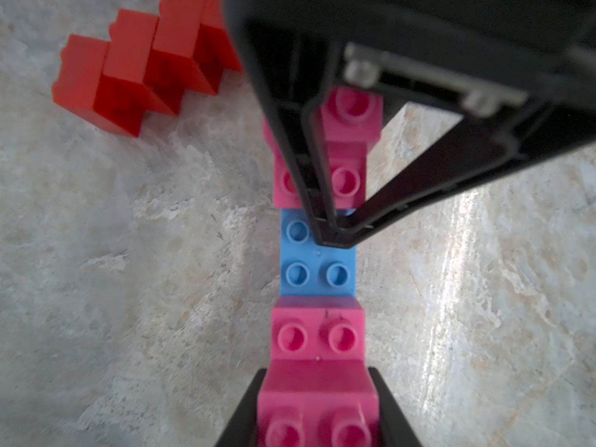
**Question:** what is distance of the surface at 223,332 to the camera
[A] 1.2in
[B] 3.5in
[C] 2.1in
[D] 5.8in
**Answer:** D

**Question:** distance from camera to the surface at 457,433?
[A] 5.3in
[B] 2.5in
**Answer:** A

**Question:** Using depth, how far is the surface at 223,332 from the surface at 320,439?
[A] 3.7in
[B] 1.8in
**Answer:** A

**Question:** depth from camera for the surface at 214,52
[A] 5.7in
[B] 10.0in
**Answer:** A

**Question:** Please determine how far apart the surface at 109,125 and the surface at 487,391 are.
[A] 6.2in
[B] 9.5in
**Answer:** B

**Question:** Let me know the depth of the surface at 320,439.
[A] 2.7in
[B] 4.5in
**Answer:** A

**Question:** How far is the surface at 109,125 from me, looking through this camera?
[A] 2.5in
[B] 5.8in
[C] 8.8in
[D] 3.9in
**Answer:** B

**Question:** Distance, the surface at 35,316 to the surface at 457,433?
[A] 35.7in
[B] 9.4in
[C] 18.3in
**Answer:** B

